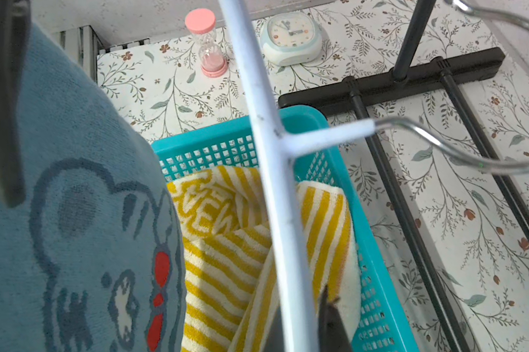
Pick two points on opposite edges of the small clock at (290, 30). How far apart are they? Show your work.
Real size ≈ 9.3 cm
Opposite edges: (287, 12), (296, 64)
Size in pixels = √((296 − 287)² + (64 − 12)²) = 53 px
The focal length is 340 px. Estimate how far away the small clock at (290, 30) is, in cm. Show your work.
Distance from the camera = focal length × real size / size in pixels = 340 × 9.3 / 53 = 59.7 cm
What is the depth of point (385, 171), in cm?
47.1
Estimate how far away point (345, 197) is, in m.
0.358
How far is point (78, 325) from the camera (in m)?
0.108
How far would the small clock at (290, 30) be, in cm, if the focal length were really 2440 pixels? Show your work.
Distance from the camera = focal length × real size / size in pixels = 2440 × 9.3 / 53 = 428.2 cm
